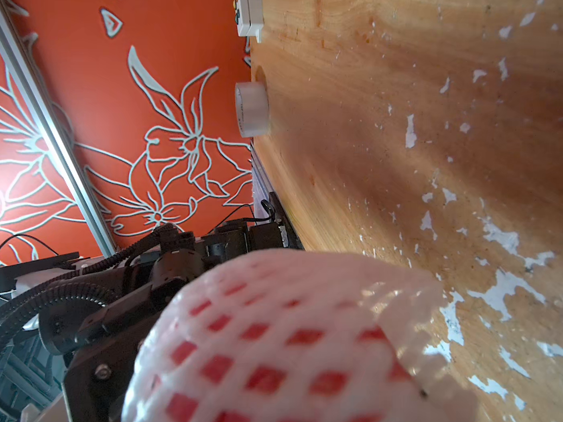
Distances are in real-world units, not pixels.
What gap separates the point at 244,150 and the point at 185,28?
0.281m

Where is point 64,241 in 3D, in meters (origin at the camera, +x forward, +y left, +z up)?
(0.698, 0.564, -0.074)

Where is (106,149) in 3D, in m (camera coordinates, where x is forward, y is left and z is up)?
(0.615, 0.403, 0.132)

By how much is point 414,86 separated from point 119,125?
628 mm

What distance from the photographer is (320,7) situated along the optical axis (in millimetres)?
251

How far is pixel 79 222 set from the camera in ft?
2.242

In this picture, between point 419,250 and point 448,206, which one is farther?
point 419,250

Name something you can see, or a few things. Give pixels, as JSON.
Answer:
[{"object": "apple", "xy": [264, 378]}]

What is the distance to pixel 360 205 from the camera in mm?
243

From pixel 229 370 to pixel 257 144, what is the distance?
1.965 feet

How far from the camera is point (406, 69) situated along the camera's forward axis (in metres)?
0.166

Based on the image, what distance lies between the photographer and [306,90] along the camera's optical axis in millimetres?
315

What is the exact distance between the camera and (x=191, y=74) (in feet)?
1.924

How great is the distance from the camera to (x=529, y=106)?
109mm

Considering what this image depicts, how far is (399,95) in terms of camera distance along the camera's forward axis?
175 millimetres

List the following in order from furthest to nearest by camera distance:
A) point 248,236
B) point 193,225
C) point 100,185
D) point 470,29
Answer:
point 193,225 > point 100,185 > point 248,236 > point 470,29

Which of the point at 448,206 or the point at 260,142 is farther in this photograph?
the point at 260,142

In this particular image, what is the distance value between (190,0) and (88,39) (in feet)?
0.673
